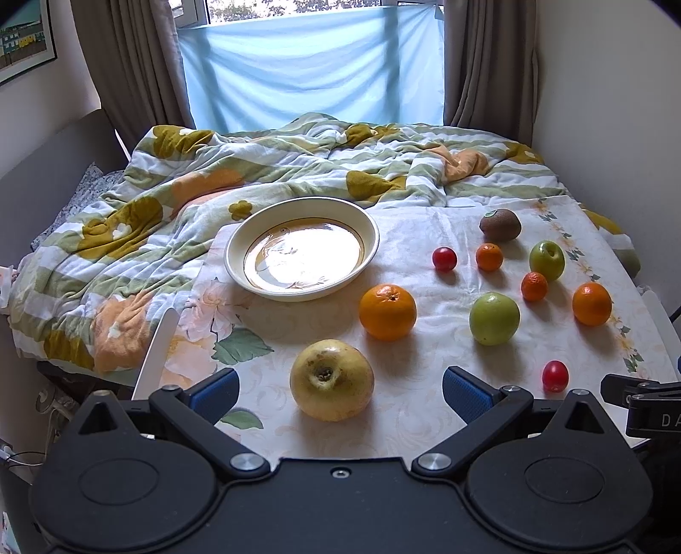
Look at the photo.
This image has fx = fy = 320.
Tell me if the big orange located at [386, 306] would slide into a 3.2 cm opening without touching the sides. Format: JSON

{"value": false}

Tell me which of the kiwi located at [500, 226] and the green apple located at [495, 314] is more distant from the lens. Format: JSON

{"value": "kiwi"}

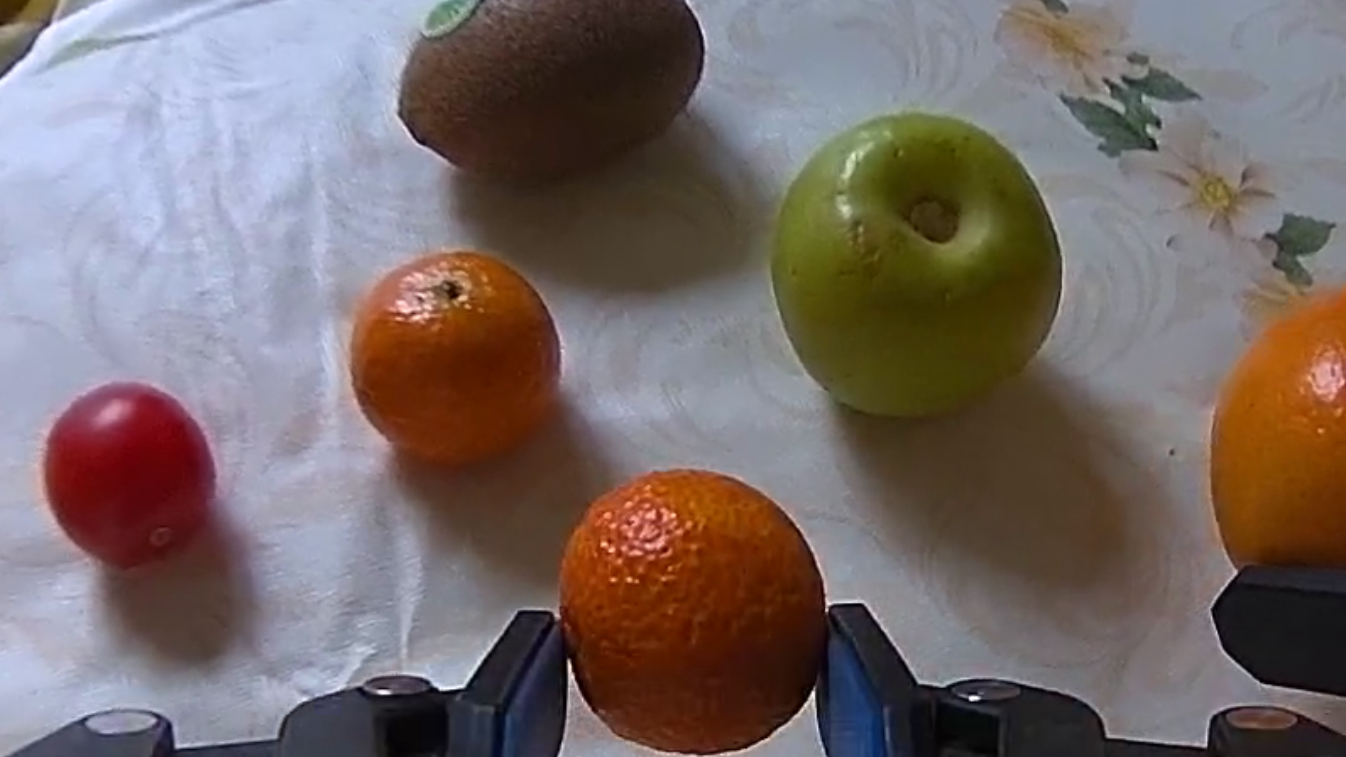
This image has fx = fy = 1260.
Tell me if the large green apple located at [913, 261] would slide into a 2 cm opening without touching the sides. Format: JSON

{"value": false}

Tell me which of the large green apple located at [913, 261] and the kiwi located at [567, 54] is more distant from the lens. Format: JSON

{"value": "kiwi"}

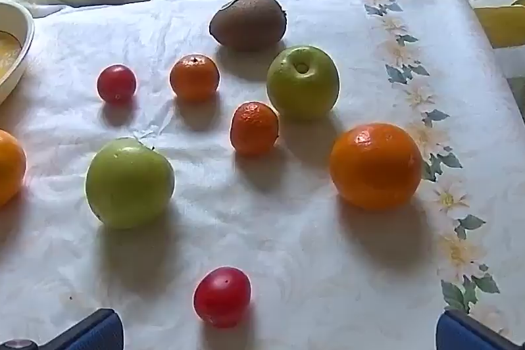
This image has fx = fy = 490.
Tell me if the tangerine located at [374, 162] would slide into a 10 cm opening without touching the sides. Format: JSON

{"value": true}

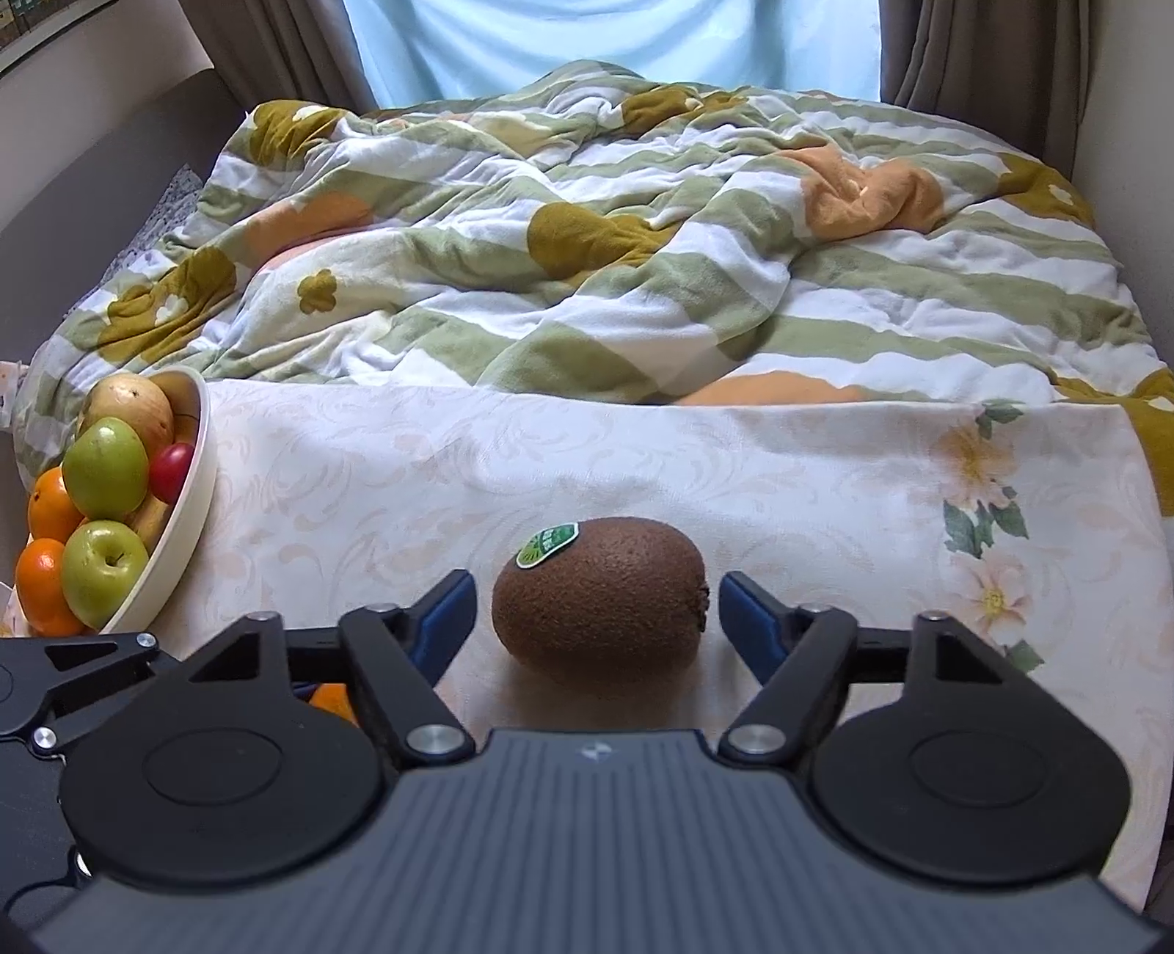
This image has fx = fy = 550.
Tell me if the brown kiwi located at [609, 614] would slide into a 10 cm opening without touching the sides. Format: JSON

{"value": true}

